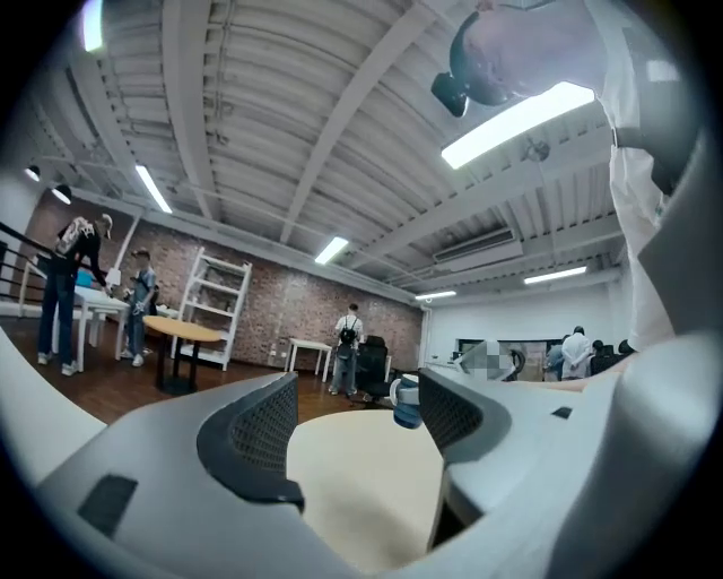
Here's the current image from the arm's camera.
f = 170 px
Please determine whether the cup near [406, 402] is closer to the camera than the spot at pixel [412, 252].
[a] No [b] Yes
[b] Yes
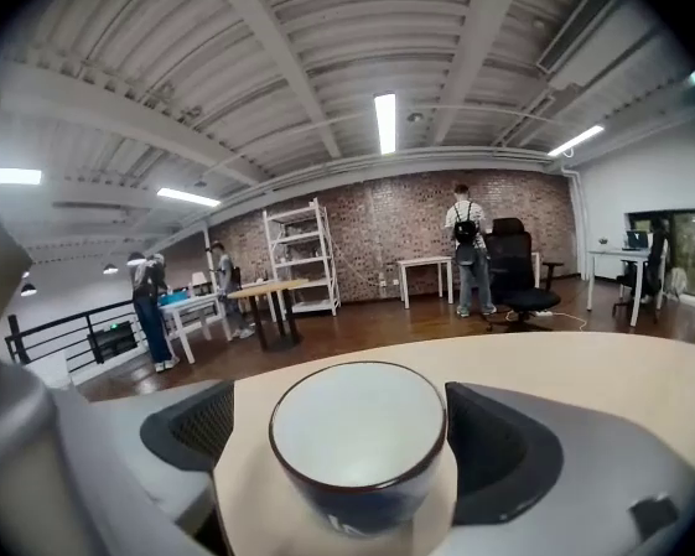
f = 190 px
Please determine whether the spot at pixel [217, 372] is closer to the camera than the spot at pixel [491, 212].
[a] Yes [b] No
[a] Yes
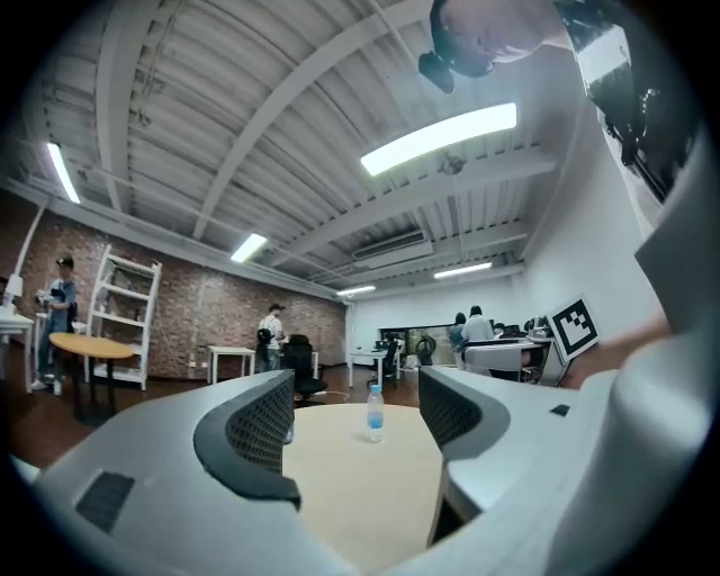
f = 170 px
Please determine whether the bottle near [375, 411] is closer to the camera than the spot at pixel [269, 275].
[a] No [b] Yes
[b] Yes
